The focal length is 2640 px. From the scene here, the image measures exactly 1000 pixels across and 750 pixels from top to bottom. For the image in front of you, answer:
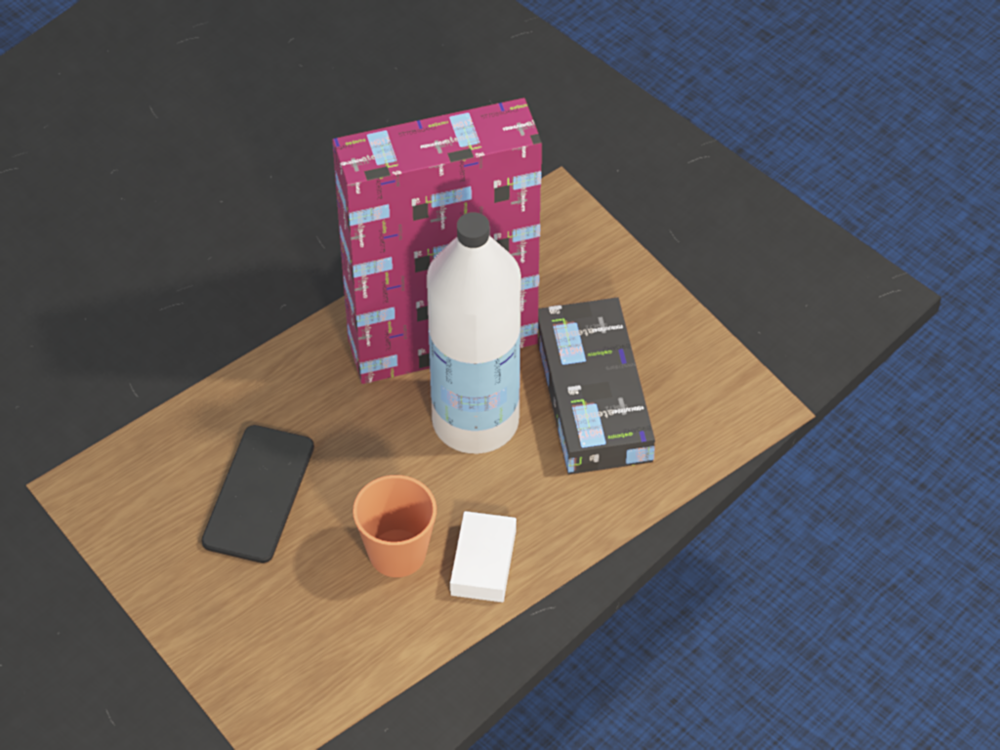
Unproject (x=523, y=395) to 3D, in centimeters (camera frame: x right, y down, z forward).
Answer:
(2.4, 2.1, 269.3)

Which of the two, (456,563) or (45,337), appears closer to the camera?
(456,563)

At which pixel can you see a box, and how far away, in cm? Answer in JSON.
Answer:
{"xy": [483, 557], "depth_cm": 255.2}

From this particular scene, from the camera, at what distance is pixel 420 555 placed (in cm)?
254.4

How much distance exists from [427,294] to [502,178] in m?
0.172

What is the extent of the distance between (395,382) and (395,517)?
0.587 ft

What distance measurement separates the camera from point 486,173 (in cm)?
248.4

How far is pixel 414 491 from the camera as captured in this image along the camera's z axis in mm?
2548

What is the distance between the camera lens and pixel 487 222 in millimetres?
2426

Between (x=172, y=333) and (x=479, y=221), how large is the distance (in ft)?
1.505

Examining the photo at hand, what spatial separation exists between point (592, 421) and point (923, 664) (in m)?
0.898

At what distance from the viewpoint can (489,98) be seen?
2.929m

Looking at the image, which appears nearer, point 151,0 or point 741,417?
point 741,417

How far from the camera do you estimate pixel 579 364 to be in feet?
8.740

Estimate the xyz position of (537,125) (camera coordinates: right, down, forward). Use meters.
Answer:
(0.041, -0.275, 2.905)

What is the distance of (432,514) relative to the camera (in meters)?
2.524

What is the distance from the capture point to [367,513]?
8.376ft

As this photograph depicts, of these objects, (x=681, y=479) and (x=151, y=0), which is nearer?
(x=681, y=479)
